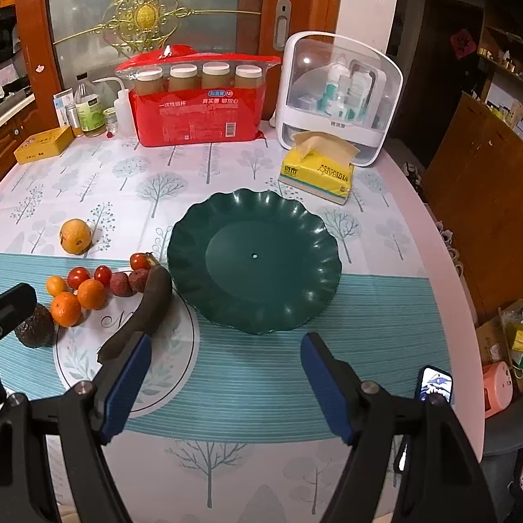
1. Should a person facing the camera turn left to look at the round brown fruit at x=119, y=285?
no
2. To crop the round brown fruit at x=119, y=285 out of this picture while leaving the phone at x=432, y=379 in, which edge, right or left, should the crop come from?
left
